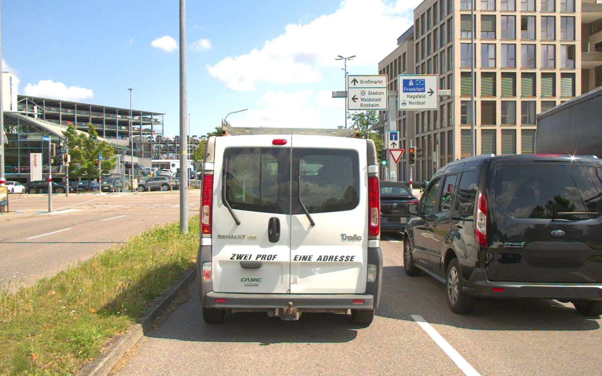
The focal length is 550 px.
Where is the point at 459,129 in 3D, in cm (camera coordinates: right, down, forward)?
(2035, -724, 7077)

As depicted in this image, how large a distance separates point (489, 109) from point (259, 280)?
234 ft

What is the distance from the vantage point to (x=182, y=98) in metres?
12.8

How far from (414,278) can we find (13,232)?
1327cm

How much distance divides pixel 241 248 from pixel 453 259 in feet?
9.62

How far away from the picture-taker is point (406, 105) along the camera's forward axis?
28622 mm

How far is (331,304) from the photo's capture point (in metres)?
5.17

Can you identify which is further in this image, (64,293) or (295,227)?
(64,293)

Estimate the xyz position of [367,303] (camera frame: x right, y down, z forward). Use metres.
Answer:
(0.64, 1.05, 5.24)

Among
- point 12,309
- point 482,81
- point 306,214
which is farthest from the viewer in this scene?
point 482,81

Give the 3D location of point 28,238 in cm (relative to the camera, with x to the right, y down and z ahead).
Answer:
(-747, 132, 1504)

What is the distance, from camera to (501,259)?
228 inches

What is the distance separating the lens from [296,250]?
5.24m

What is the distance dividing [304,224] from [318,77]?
23862 mm

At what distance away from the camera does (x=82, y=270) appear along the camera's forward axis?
8236 millimetres

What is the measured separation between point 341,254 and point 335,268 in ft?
0.49

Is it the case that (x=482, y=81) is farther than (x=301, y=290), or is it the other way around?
(x=482, y=81)

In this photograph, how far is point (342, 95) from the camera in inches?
1122

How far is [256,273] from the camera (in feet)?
16.9

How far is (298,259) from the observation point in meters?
5.23

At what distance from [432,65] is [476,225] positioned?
76503 millimetres

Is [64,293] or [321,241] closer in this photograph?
[321,241]

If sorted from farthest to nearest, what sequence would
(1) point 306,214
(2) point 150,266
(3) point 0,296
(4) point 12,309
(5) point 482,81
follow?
(5) point 482,81 → (2) point 150,266 → (3) point 0,296 → (4) point 12,309 → (1) point 306,214
